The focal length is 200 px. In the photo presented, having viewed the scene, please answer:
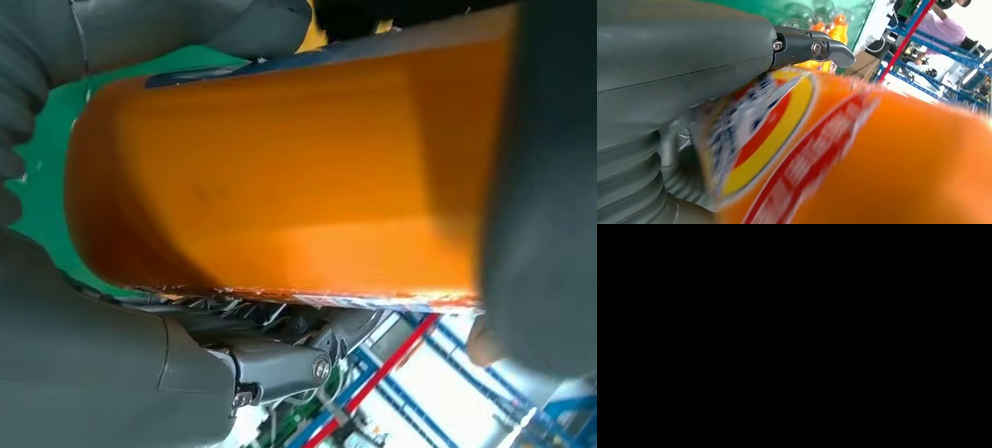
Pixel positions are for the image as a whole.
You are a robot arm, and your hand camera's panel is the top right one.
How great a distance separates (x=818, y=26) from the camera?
0.43 meters
